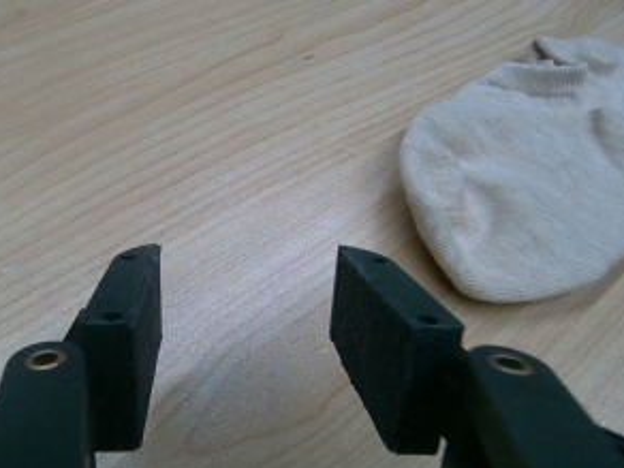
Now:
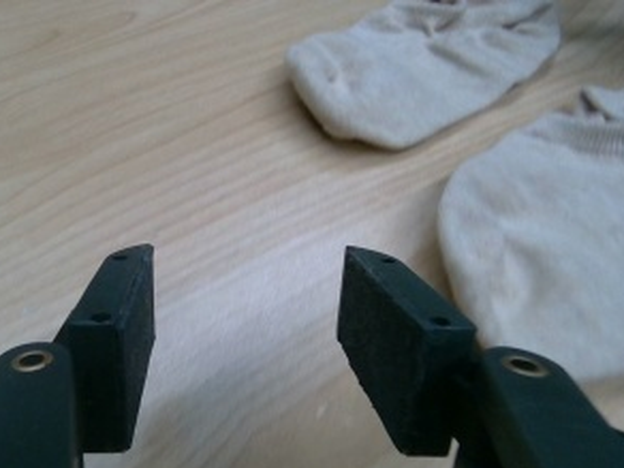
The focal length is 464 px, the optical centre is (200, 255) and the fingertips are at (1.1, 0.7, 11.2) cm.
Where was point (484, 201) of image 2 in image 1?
[443, 144]
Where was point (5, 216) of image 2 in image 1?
out of view
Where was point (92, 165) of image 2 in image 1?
[65, 133]
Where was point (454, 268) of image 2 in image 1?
[416, 203]
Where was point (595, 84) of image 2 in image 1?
[548, 35]
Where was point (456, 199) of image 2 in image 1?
[416, 142]
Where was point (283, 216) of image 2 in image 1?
[253, 171]
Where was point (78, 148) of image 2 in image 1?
[49, 118]
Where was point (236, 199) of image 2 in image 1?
[206, 157]
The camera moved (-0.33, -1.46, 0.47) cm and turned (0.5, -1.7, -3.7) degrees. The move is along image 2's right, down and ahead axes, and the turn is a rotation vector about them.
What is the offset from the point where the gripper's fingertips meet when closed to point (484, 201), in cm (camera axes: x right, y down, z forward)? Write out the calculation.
Match in image 1: (443, 144)
Lens distortion: small
Without the rotation = (443, 144) rotated by (-0.5, 1.7, 3.7) degrees = (467, 163)
Shift in y = 163 - 201 = -38 px
Pixels from centre = 163 - 255 = -92 px
Depth = (focal length * move down - pixels from centre * move ahead) / shift = (464 * (-1.46) - (-92) * 0.47) / (-38) = (-677.44 - (-43.24)) / (-38) = -634.2 / (-38) = 16.7 cm
Right of the camera = (x - centre x) * depth / focal length = (484 - 200) * 16.7 / 464 = 10.2 cm
Down from the camera = (y - centre y) * depth / focal length = (201 - 255) * 16.7 / 464 = -1.9 cm
Offset = (right, down, depth) - fingertips = (10.2, -1.9, 16.7) - (1.1, 0.7, 11.2) = (9.1, -2.6, 5.5) cm
Between the fingers? no
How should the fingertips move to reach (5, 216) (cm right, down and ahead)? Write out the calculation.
Match in image 1: out of view, so can't triangulate
Depth by eye ~ 15.8 cm
Right of the camera = (x - centre x) * depth / focal length = (5 - 200) * 15.8 / 464 = -6.6 cm
Down from the camera = (y - centre y) * depth / focal length = (216 - 255) * 15.8 / 464 = -1.3 cm
Offset = (right, down, depth) - fingertips = (-6.6, -1.3, 15.8) - (1.1, 0.7, 11.2) = (-7.7, -2.0, 4.6) cm
Between the fingers? no
